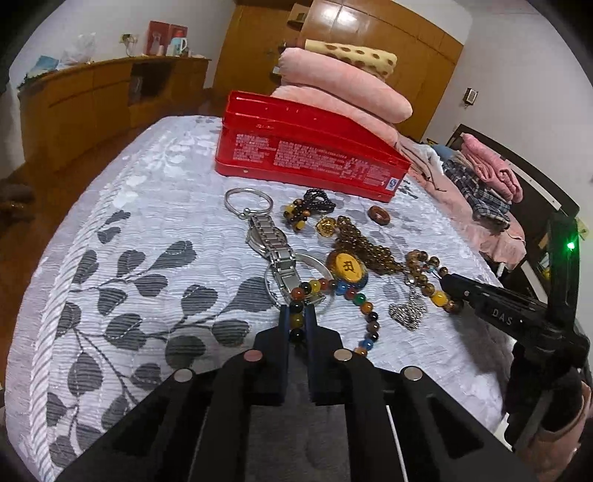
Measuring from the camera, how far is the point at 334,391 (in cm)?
6.0

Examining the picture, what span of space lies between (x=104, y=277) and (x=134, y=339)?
0.159 feet

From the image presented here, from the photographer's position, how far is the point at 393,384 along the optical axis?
62 mm

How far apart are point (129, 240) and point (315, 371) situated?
5.76 inches

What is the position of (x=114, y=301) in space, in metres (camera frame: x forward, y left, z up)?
(0.097, 0.104, -0.028)

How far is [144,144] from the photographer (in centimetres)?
22.9

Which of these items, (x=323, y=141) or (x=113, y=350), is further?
(x=323, y=141)

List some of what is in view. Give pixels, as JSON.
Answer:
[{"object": "multicoloured bead bracelet", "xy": [348, 293]}]

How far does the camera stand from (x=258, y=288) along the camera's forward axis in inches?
5.50

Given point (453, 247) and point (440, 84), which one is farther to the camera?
point (440, 84)

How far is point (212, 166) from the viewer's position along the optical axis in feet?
0.763

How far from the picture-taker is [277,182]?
0.247 m

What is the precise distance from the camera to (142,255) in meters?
0.126

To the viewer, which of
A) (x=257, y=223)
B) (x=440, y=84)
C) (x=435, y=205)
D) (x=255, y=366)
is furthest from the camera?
(x=440, y=84)

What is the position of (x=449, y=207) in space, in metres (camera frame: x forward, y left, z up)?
(0.885, -0.717, 0.214)

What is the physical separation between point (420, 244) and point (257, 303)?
8.51 inches

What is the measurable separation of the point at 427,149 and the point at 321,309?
4.187ft

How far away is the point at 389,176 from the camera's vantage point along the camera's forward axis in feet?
0.897
